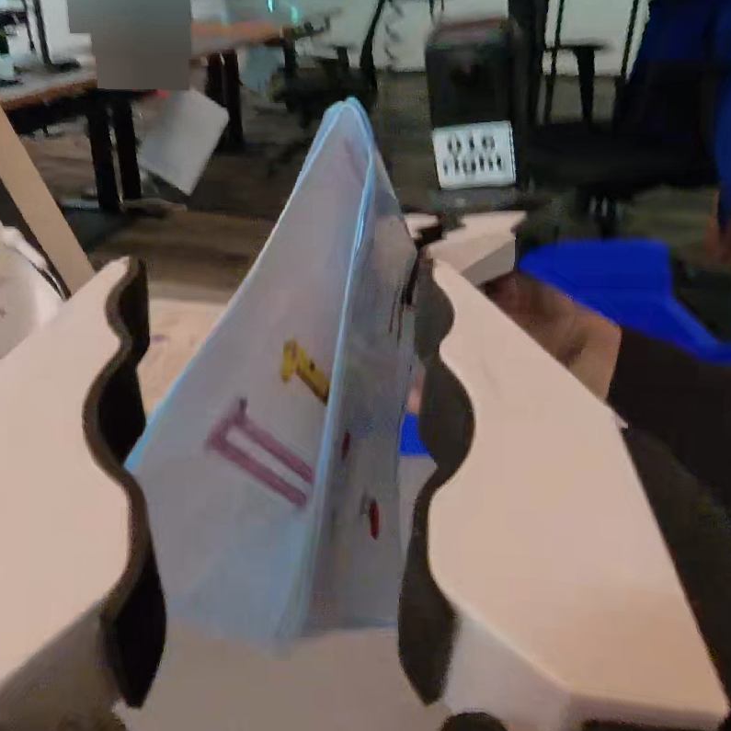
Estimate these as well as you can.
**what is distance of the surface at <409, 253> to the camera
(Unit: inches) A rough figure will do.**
8 in or so.

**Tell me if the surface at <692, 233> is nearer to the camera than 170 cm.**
no

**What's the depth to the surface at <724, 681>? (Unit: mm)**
Depth: 69 mm.

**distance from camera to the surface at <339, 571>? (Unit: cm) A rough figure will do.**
Looks like 17 cm.

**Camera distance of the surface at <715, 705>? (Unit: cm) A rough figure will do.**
Close to 7 cm.

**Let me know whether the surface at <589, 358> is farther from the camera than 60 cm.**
no

